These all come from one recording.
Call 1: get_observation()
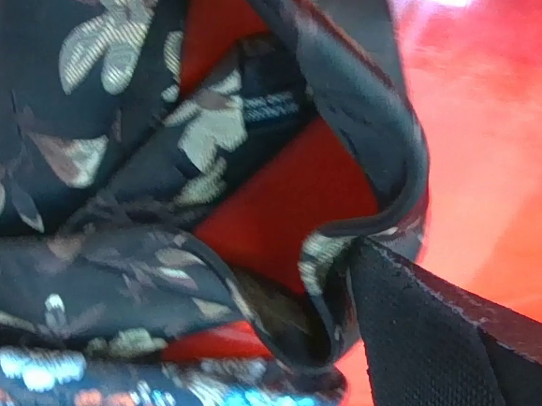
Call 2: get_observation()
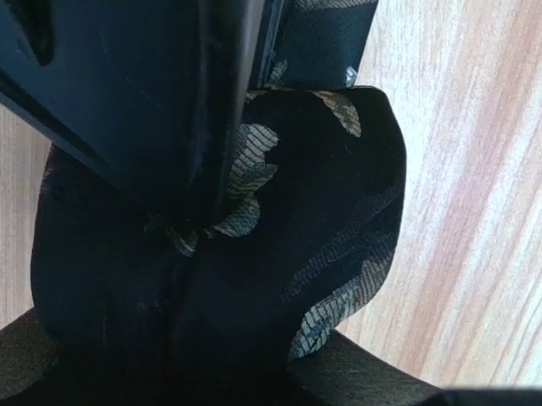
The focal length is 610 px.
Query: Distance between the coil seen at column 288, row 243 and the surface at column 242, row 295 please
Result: The real-world distance between the coil seen at column 288, row 243 and the surface at column 242, row 295 is approximately 1.0 centimetres.
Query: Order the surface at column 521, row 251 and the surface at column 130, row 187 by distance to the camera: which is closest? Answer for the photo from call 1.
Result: Between the surface at column 521, row 251 and the surface at column 130, row 187, the lens is nearest to the surface at column 130, row 187.
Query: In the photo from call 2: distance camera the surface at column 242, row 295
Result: The camera depth at the surface at column 242, row 295 is 8.7 centimetres.
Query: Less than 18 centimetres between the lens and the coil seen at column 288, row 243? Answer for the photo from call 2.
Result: Yes.
